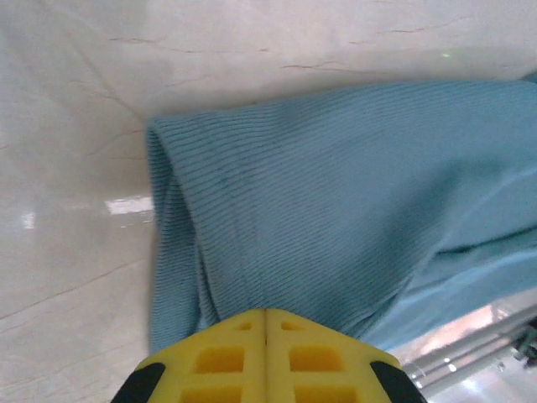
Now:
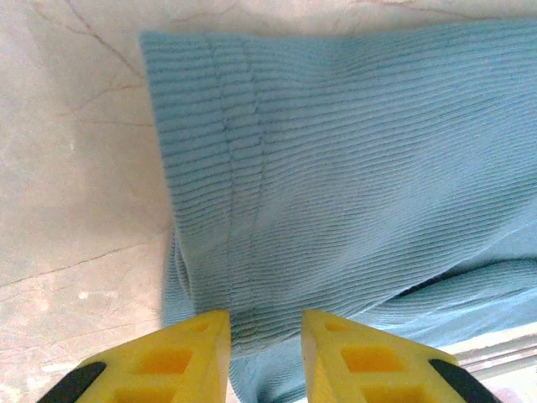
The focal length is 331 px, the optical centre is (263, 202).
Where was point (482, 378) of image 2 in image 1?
[454, 384]
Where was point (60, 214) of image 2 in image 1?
[79, 235]
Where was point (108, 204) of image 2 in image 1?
[117, 224]
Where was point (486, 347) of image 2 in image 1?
[445, 346]
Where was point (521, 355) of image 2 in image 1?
[477, 355]
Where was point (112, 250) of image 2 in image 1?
[117, 266]
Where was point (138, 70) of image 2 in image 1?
[144, 119]
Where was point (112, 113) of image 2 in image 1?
[124, 151]
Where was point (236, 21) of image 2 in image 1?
[208, 84]
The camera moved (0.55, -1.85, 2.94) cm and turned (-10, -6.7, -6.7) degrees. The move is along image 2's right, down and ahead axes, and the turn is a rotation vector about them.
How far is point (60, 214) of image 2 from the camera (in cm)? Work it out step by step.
Same point in image 1: (79, 235)
Lens distortion: small
Corrected for the turn = (79, 235) rotated by (10, 6.7, 6.7) degrees = (127, 159)
Shift in x = 127 - 60 = 67 px
Pixels from centre = 127 - 263 = -136 px
Depth = (focal length * move right - pixels from centre * move ahead) / shift = (331 * 0.55 - (-136) * 2.94) / 67 = (182.05 - (-399.84)) / 67 = 581.89 / 67 = 8.7 cm
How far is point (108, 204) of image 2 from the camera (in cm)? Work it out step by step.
Same point in image 1: (117, 224)
Lens distortion: small
Corrected for the turn = (117, 224) rotated by (10, 6.7, 6.7) degrees = (162, 152)
Shift in x = 162 - 108 = 54 px
Pixels from centre = 162 - 263 = -101 px
Depth = (focal length * move right - pixels from centre * move ahead) / shift = (331 * 0.55 - (-101) * 2.94) / 54 = (182.05 - (-296.94)) / 54 = 478.99 / 54 = 8.9 cm
